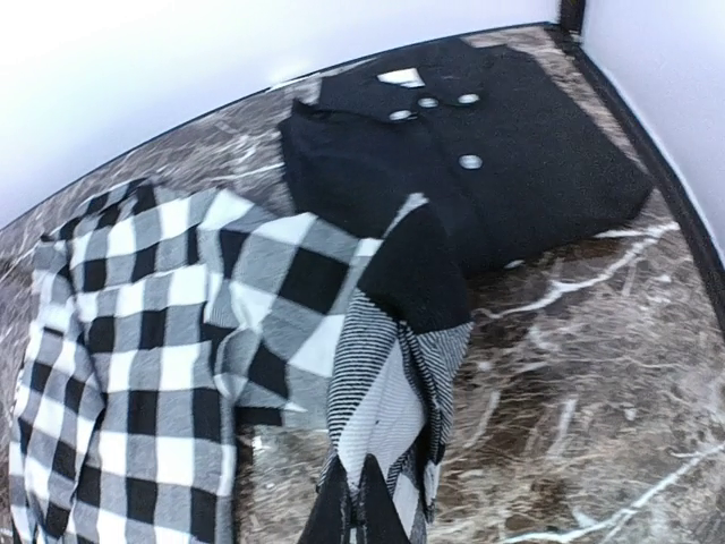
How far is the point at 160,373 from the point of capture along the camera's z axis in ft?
0.988

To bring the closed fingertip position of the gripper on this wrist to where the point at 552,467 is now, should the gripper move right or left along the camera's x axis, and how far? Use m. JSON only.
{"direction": "right", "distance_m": 0.128}

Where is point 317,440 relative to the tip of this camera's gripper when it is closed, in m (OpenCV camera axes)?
(-0.025, 0.065, 0.160)

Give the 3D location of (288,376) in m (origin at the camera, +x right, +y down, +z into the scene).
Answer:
(-0.045, 0.072, 0.261)

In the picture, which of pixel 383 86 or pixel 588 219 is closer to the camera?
pixel 588 219

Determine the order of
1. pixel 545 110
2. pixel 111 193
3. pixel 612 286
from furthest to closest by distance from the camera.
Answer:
1. pixel 111 193
2. pixel 545 110
3. pixel 612 286

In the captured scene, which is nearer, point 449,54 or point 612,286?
point 612,286

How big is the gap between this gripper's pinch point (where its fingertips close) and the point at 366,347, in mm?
34

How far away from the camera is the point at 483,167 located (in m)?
0.264

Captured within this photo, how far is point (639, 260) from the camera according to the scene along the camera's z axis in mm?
240

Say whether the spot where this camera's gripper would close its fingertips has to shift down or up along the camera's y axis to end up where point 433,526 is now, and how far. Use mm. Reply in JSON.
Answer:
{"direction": "down", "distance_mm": 111}

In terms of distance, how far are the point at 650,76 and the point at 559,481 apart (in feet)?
1.300

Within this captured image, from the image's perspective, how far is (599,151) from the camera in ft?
0.836

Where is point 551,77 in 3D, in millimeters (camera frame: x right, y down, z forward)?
(190, -187, 306)

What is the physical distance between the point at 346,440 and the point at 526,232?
207 mm

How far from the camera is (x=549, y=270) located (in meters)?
0.258

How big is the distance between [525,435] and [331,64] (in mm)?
457

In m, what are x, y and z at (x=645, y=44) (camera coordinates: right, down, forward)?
(0.308, -0.240, 0.278)

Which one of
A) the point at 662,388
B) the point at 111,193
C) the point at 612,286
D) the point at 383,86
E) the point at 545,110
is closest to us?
the point at 662,388

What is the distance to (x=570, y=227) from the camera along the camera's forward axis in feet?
0.781

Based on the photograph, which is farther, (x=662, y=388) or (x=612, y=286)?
(x=612, y=286)

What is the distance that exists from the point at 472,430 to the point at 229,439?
173mm

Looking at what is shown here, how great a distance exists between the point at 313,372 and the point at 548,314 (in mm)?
168

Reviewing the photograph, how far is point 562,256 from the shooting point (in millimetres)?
259

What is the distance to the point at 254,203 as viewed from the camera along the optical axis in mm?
356

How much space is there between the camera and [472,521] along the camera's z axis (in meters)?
0.204

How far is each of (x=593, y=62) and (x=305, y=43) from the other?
1.171 feet
